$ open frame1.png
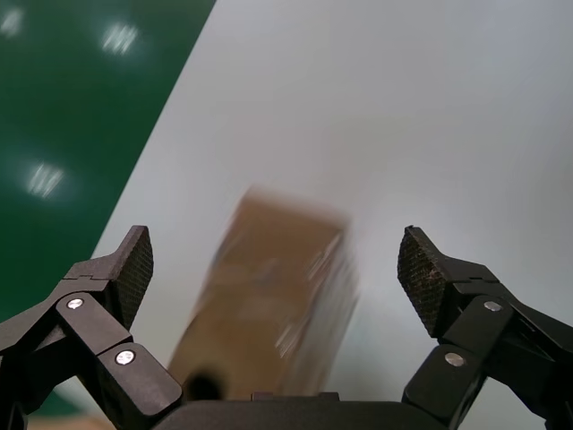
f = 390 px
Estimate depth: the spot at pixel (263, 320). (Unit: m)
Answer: ~0.17m.
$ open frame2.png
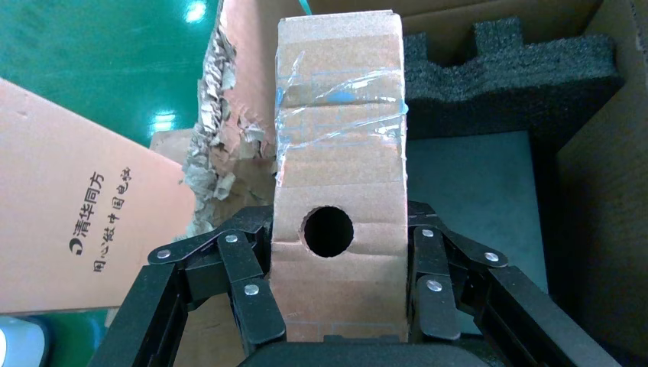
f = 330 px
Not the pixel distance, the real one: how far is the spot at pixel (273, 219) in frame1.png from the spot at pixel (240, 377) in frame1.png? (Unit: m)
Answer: ~0.07m.
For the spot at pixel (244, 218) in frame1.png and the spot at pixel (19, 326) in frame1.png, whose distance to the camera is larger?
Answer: The spot at pixel (244, 218) in frame1.png.
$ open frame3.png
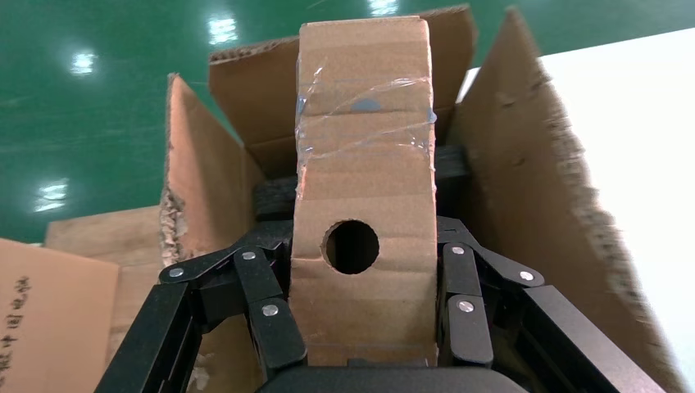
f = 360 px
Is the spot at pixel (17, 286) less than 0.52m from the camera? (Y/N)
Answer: N.
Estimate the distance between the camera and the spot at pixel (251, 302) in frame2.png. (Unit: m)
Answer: ~0.09m.
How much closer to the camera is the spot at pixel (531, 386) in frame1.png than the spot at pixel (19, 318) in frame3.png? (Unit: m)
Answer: 0.68m.
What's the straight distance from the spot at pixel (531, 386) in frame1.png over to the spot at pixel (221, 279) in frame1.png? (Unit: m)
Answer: ~0.12m.
